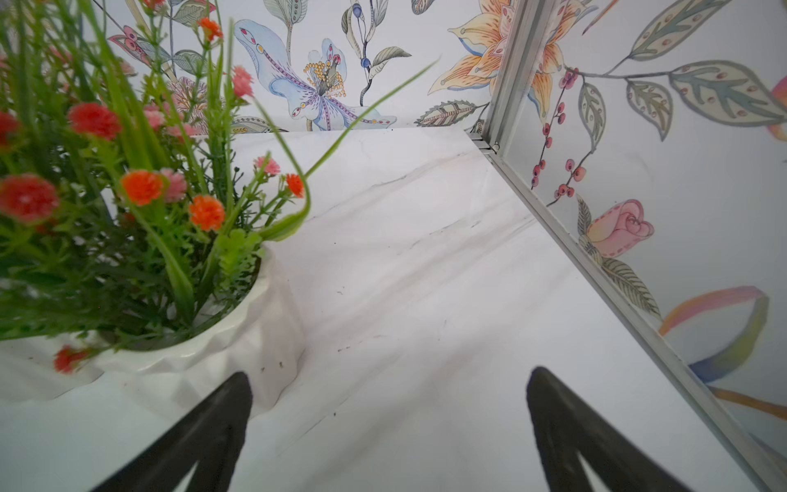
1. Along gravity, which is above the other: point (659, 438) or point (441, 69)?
point (441, 69)
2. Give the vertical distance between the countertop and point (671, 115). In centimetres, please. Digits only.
10.2
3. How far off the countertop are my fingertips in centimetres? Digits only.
8.4
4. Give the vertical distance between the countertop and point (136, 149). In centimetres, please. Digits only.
14.4
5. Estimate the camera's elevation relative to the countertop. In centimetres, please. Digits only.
18.6
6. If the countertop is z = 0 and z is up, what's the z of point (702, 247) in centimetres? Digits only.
3.4
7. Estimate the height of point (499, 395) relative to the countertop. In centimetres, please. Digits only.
0.0
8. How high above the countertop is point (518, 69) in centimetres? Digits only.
8.3
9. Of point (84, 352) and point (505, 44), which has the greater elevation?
point (505, 44)
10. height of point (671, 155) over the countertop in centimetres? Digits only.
7.7
